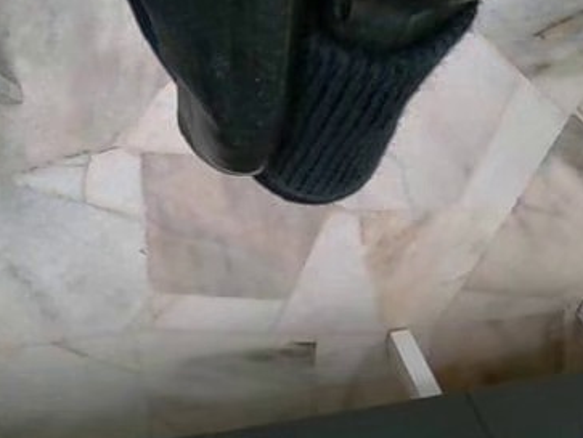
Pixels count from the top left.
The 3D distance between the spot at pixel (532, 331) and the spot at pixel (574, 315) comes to 9 centimetres.
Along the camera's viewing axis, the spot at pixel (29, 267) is 89 centimetres out.
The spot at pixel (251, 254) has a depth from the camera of 98 centimetres.
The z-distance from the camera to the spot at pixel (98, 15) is 72 centimetres.
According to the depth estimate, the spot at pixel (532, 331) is 127 centimetres from the camera.
